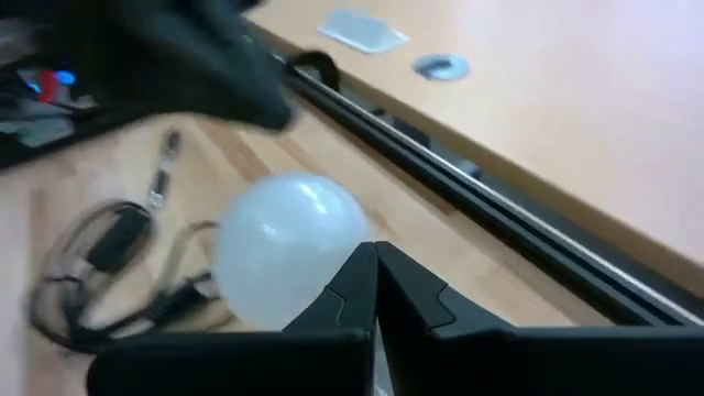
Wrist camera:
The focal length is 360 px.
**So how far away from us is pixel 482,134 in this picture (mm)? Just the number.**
376

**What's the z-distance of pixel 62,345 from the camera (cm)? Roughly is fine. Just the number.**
26

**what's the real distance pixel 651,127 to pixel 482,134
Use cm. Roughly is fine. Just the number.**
17

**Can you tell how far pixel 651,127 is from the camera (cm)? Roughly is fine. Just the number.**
36

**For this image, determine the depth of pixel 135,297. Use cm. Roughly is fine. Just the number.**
28

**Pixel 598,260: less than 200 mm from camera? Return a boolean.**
false

